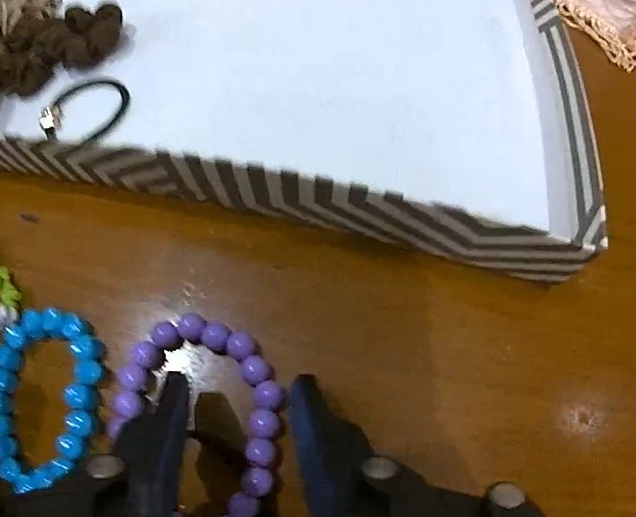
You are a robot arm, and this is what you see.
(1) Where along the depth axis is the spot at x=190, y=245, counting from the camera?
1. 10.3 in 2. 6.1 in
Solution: 2
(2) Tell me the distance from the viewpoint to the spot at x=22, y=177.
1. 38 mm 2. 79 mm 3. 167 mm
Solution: 3
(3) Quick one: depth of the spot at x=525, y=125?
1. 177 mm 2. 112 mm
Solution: 1
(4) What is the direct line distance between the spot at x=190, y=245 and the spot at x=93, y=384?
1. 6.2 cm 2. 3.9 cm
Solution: 1
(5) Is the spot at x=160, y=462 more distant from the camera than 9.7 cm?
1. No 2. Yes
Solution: 1
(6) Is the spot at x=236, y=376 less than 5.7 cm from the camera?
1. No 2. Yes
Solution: 1
